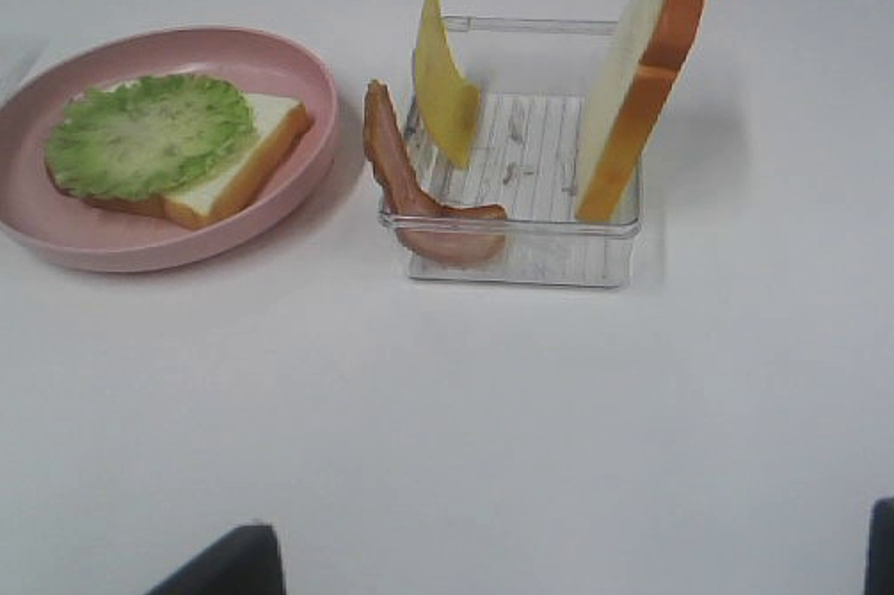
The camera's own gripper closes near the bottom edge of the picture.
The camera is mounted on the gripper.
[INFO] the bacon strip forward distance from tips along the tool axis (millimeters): 351
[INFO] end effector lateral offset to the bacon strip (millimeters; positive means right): -47
